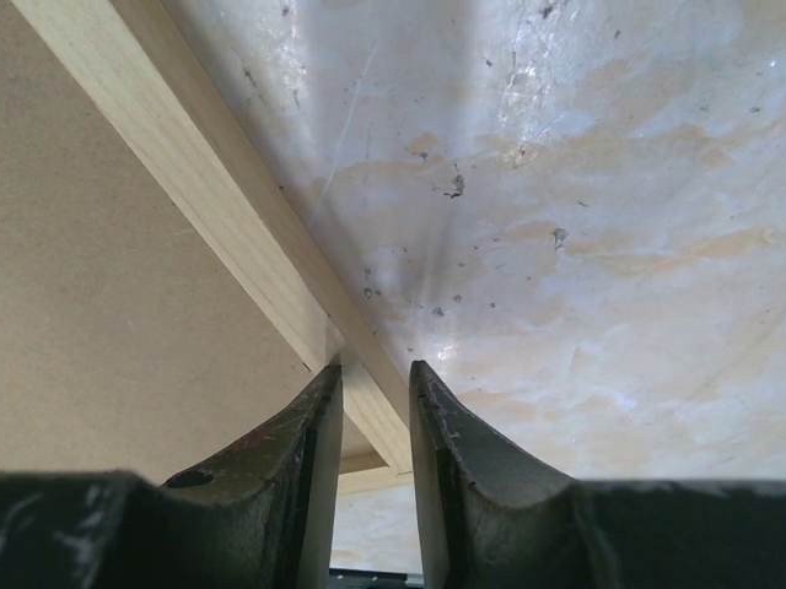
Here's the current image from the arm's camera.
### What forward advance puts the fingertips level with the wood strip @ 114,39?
1.2 centimetres

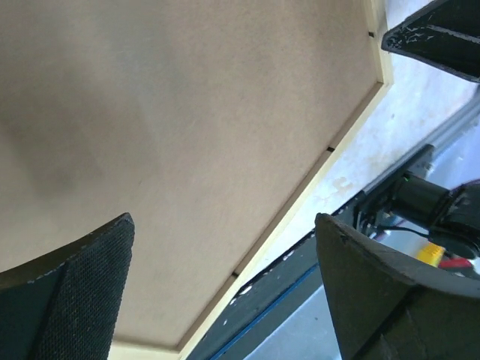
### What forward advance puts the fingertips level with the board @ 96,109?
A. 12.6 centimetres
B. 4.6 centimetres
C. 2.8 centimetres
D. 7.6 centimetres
B

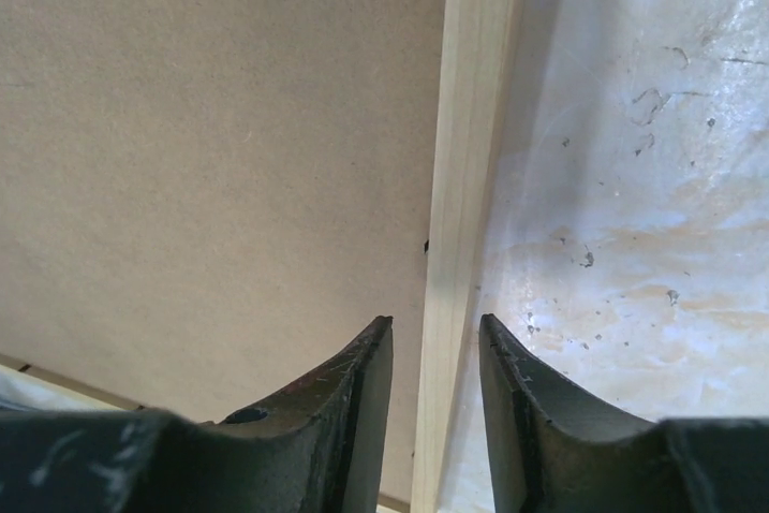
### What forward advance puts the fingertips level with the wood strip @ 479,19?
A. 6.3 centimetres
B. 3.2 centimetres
B

